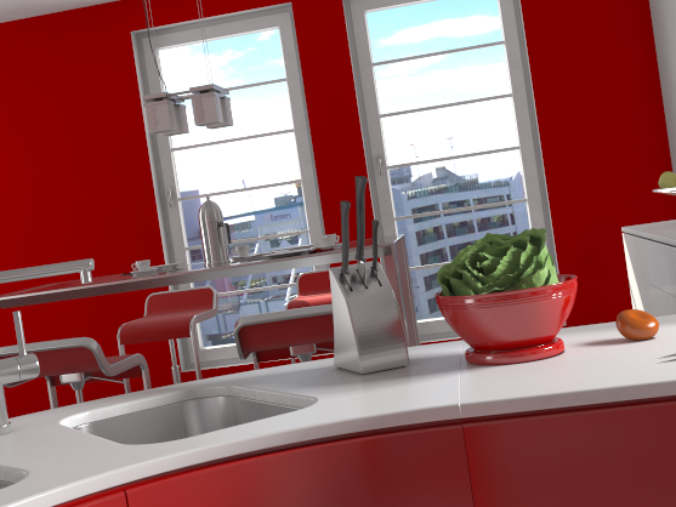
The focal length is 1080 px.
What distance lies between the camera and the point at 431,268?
646 centimetres

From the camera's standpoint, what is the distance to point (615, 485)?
143 centimetres

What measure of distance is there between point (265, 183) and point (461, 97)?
1281 mm

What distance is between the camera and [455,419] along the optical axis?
1466mm

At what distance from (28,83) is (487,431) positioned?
5.68 metres

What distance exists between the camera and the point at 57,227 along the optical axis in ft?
21.6

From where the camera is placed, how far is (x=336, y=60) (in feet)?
20.8

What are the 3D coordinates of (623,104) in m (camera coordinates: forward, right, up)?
(6.16, 1.60, 0.84)

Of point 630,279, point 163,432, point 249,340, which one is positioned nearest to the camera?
point 163,432

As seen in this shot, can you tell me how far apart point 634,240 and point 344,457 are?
11.5 ft

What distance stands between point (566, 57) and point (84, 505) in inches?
210

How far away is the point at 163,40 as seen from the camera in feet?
21.5

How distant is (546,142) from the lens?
6.22m

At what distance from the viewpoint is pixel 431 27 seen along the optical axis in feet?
20.9

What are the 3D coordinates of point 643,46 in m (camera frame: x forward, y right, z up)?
(6.13, 1.70, 1.16)

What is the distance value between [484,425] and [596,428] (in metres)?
0.14

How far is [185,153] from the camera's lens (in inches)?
260

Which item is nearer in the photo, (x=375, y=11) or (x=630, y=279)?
(x=630, y=279)

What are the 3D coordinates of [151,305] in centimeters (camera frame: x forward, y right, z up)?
(558, -98, -27)

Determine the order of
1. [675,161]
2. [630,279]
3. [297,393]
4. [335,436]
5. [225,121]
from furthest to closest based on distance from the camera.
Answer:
[675,161], [630,279], [225,121], [297,393], [335,436]

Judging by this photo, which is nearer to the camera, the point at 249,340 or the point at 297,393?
the point at 297,393

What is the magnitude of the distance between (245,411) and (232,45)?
16.2ft

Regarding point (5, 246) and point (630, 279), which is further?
point (5, 246)
